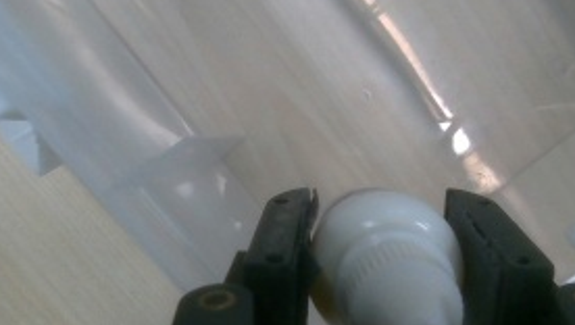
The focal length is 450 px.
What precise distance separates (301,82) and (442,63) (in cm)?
6.4

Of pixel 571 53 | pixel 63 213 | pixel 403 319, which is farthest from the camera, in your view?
pixel 63 213

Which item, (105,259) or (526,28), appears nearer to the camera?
(526,28)

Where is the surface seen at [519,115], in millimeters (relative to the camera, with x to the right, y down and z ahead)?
(107, -22, 200)

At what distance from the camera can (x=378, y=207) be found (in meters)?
0.088

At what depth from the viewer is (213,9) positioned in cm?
20.5

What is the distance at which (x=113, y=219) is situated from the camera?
0.219m

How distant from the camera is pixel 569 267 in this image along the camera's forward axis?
0.674ft

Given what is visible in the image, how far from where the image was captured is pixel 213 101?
21.0cm

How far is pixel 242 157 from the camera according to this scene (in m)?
0.211

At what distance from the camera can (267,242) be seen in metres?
0.081

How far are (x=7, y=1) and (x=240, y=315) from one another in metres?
0.206

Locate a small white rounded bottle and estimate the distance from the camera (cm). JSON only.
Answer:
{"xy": [388, 280], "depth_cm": 7.2}

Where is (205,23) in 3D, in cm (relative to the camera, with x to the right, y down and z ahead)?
(-3.5, -6.0, 20.6)

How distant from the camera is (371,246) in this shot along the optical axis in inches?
3.09

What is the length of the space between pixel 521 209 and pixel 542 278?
0.504ft

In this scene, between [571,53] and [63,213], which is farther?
[63,213]
